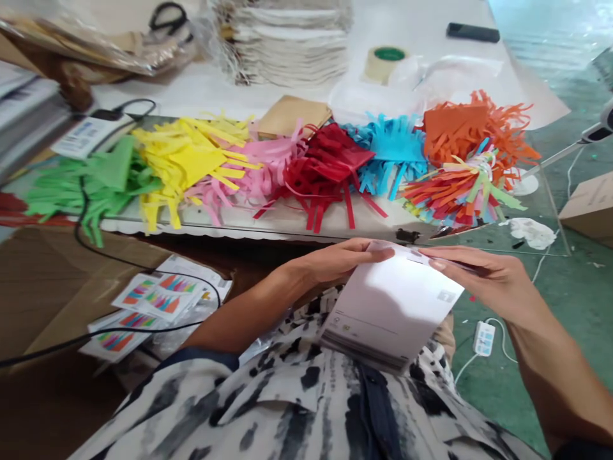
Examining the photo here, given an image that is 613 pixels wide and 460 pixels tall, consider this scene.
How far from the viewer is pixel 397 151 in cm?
36.5

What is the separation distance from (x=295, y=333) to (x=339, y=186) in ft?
1.373

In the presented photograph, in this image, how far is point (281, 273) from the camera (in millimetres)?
290

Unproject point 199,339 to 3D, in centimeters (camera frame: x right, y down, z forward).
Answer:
(-13.6, 19.1, 29.7)

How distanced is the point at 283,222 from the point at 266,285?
149 millimetres

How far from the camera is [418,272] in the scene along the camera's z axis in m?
0.256

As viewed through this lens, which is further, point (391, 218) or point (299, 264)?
point (391, 218)

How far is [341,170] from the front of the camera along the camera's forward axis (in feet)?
1.107

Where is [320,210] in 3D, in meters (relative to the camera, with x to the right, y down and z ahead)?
(0.028, -0.046, 0.359)

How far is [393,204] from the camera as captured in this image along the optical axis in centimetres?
35.6

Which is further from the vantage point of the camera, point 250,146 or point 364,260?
point 250,146

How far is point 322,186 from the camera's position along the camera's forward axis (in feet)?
1.261

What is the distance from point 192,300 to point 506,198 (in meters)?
1.046

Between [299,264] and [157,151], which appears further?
[157,151]

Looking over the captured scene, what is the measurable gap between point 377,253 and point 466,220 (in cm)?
17.7

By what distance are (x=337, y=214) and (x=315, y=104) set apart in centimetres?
36.7

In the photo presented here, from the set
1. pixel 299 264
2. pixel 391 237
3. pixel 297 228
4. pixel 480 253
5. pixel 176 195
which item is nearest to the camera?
pixel 480 253

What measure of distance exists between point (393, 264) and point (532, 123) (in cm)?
54.9

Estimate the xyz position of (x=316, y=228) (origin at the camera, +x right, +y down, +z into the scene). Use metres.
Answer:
(0.021, -0.003, 0.356)

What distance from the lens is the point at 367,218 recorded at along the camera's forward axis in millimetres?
352

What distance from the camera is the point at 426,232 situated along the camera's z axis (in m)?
0.330

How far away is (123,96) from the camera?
1.688 feet

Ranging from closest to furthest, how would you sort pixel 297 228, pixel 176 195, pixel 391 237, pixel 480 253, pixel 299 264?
pixel 480 253
pixel 299 264
pixel 391 237
pixel 297 228
pixel 176 195
